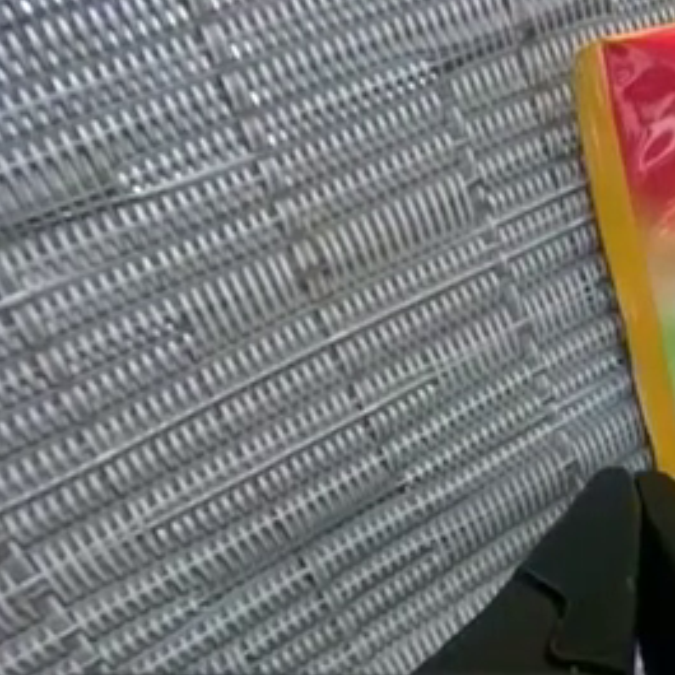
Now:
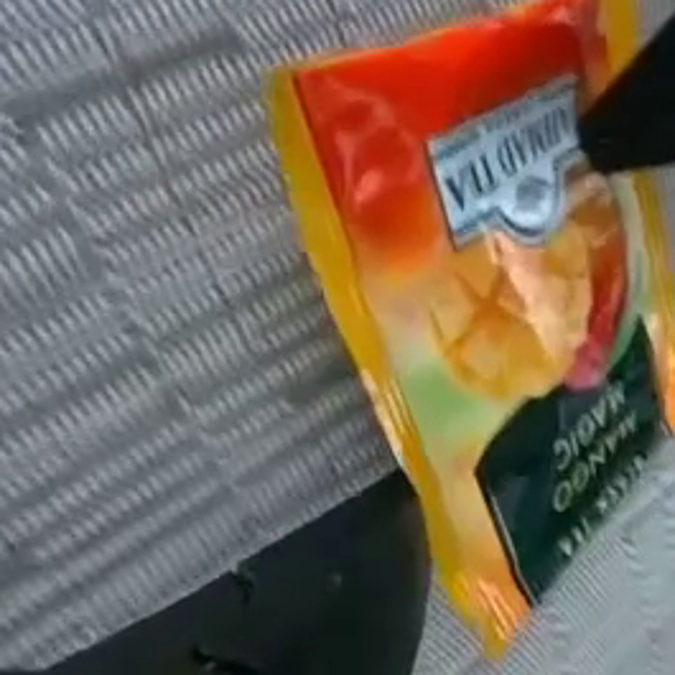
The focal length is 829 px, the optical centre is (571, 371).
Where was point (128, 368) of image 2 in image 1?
[493, 305]
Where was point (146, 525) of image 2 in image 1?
[490, 461]
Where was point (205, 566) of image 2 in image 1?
[531, 511]
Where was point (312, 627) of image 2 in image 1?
on the gripper
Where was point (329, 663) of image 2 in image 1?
on the gripper
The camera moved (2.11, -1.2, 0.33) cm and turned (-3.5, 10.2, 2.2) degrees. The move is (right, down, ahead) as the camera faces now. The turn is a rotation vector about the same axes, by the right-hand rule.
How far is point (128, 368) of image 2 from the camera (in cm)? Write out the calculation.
Match in image 1: (493, 305)
Lens distortion: small
Corrected for the turn = (493, 305) rotated by (3.5, -10.2, -2.2) degrees = (335, 257)
Parallax in x = 335 - 128 = 207 px
Pixels from centre = 335 - 571 = -236 px
Depth = (focal length × move right - pixels from centre × move ahead) / parallax = (829 × 2.11 - (-236) × 0.33) / 207 = (1749.19 - (-77.88)) / 207 = 1827.07 / 207 = 8.8 cm
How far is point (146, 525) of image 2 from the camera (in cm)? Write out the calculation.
Match in image 1: (490, 461)
Lens distortion: small
Corrected for the turn = (490, 461) rotated by (3.5, -10.2, -2.2) degrees = (340, 418)
Parallax in x = 340 - 146 = 194 px
Pixels from centre = 340 - 571 = -231 px
Depth = (focal length × move right - pixels from centre × move ahead) / parallax = (829 × 2.11 - (-231) × 0.33) / 194 = (1749.19 - (-76.23)) / 194 = 1825.42 / 194 = 9.4 cm
